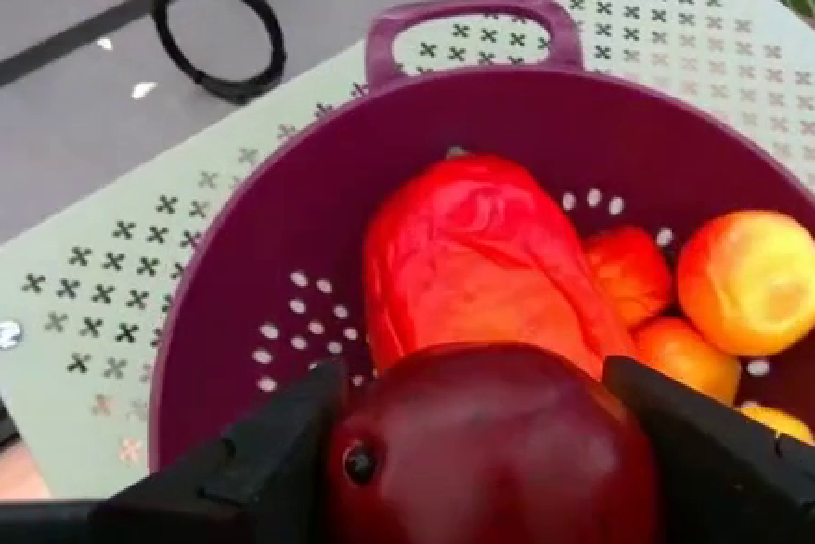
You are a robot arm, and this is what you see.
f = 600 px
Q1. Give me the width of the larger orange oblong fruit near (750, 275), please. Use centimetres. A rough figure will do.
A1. 3 centimetres.

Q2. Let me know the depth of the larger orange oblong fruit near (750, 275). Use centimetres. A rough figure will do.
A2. 13 centimetres.

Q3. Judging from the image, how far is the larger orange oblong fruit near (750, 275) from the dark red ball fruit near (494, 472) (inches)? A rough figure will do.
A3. 3 inches.

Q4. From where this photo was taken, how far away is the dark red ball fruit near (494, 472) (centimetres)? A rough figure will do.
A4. 7 centimetres.

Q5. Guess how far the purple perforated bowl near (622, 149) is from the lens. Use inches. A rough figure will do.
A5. 6 inches.

